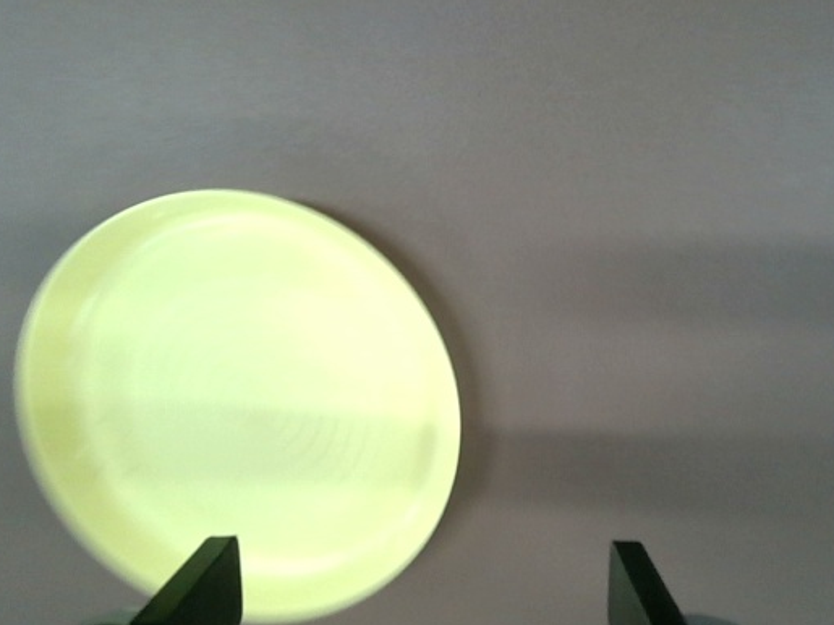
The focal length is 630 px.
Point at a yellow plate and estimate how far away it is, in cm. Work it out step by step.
Location: (238, 402)
Endpoints: (20, 339), (457, 467)
Apparent size = √((457 - 20)² + (467 - 339)²) = 455 px
Physical size ≈ 18.7 cm
Depth = focal length × physical size / apparent size = 630 × 18.7 / 455 = 25.9 cm
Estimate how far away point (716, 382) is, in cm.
25.4
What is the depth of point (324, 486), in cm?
27.1
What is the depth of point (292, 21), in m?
0.238
